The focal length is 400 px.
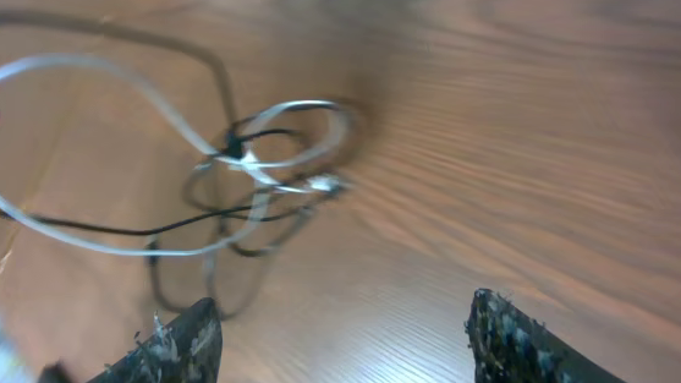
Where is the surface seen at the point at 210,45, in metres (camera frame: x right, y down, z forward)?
(-0.204, -0.229, 0.621)

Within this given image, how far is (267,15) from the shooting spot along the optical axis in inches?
22.29

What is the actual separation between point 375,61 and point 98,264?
1.768ft

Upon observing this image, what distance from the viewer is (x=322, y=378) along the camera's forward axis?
1.245ft

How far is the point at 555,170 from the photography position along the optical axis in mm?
321

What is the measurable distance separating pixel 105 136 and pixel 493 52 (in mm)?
678

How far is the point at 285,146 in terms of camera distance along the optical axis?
1.581 ft

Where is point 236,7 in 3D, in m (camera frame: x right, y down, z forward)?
(-0.161, -0.284, 0.611)

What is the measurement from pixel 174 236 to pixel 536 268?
453 millimetres

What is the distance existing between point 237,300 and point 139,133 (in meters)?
0.375

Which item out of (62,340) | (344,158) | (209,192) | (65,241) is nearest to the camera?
(344,158)

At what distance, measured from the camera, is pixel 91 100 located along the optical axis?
796 millimetres

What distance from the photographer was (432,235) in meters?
0.360

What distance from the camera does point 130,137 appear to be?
678 mm

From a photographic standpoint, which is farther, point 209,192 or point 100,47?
point 100,47

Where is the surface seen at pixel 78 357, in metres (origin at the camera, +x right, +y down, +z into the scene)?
(-0.402, 0.256, 0.598)

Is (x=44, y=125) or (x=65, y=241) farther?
(x=44, y=125)

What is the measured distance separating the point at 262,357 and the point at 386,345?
0.147m

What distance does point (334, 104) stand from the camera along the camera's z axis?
0.459m

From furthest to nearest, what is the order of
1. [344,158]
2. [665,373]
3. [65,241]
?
1. [65,241]
2. [344,158]
3. [665,373]

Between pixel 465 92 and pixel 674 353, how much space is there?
253mm

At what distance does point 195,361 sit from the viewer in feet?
0.272

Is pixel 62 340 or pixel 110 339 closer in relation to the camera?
pixel 110 339
